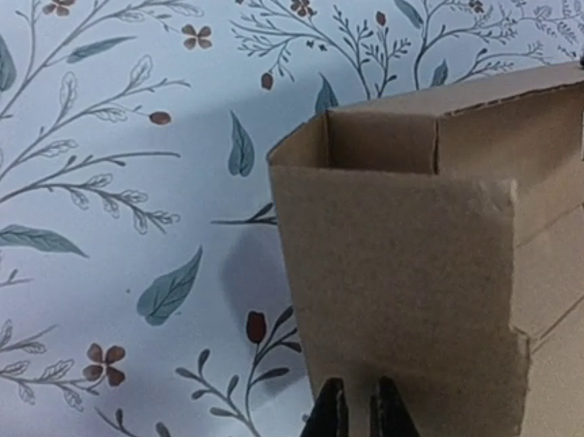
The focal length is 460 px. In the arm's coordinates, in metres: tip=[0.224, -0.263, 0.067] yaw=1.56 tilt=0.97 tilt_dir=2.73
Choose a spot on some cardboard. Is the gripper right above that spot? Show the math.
Cardboard: pixel (451, 242)
Where the gripper would land: (360, 399)
Gap right in the picture ≈ -0.001 m
Gap up in the picture ≈ 0.028 m
Picture right, in the arm's axes = (cos(yaw), sin(yaw)) = (cos(1.56), sin(1.56)) = (0.011, 1.000)
Picture up, in the arm's axes = (-sin(yaw), cos(yaw)) = (-1.000, 0.011)
Move = gap right × picture right + gap up × picture up = -0.001 × (0.011, 1.000) + 0.028 × (-1.000, 0.011) = (-0.028, -0.001) m
New position = tip + move = (0.224, -0.263) + (-0.028, -0.001) = (0.196, -0.264) m
Distance to move = √((-0.028)² + (-0.001)²) = 0.028 m
Lined up (within 0.02 m)? 0.028 ≥ 0.02, so no
